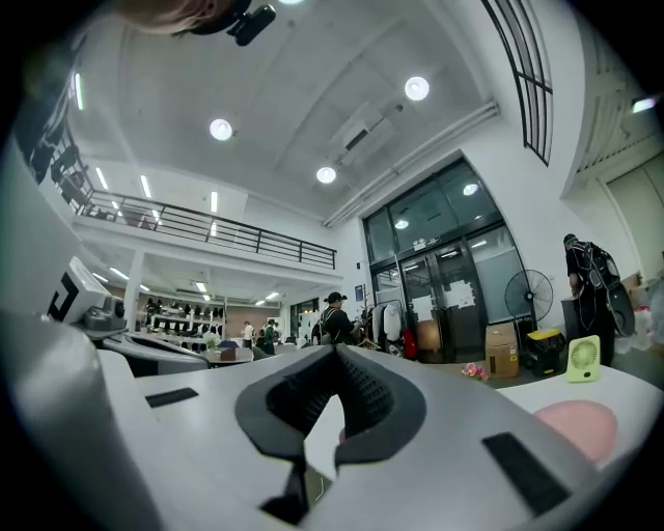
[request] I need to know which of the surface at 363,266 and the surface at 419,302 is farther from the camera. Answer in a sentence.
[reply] Ranking the surface at 363,266 and the surface at 419,302 by depth, the farther comes out as the surface at 363,266.
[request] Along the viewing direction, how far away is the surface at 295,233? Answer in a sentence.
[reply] The z-distance from the camera to the surface at 295,233 is 5.18 m.
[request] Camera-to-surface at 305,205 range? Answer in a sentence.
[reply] In this image, the depth of the surface at 305,205 is roughly 5.67 m.
